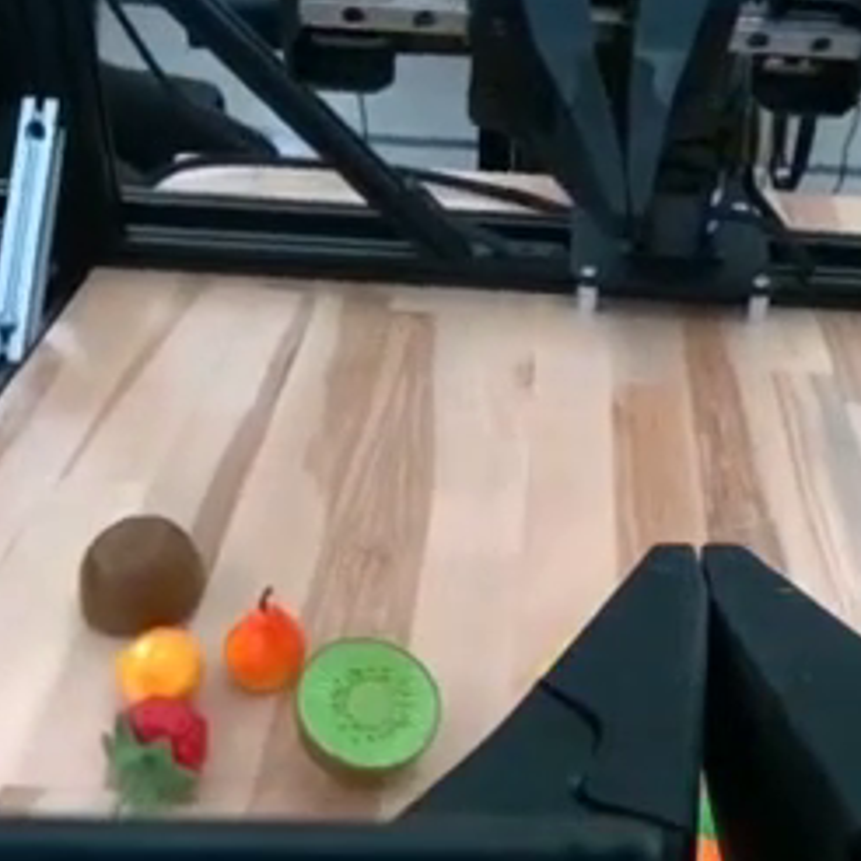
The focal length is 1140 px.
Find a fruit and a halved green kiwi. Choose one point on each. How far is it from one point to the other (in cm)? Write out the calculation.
Fruit: pixel (267, 635), depth: about 43.4 cm
Halved green kiwi: pixel (369, 705), depth: about 39.9 cm
Offset across the image: about 4.9 cm
Depth offset = 43.4 - 39.9 = 3.5 cm
Distance = sqrt(offset across the image^2 + depth offset^2) = sqrt(4.9^2 + 3.5^2) = 6.0 cm
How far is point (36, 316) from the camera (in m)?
0.63
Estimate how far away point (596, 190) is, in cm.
29.4
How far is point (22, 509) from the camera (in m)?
0.52
